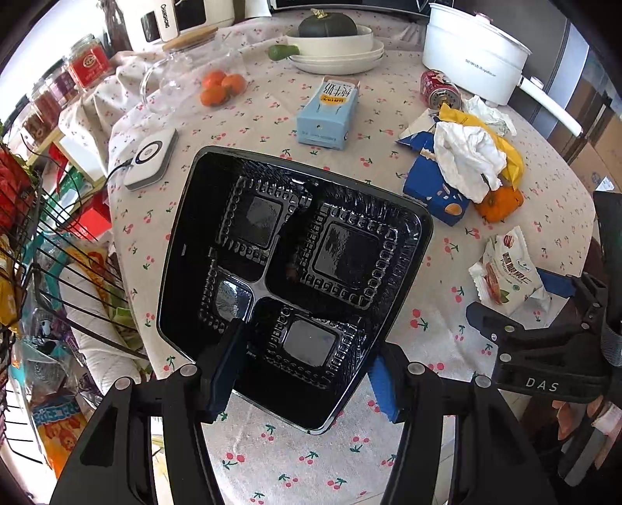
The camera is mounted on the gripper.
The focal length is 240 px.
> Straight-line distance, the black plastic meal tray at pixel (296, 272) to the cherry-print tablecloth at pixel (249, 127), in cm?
~22.1 centimetres
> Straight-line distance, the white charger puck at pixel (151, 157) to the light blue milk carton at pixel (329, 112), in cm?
~20.6 centimetres
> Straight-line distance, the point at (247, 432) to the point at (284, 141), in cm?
~26.4 centimetres
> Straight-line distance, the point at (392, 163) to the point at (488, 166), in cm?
~9.7 centimetres
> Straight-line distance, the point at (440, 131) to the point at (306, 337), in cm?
~19.2 centimetres
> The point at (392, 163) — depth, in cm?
~21.2 centimetres
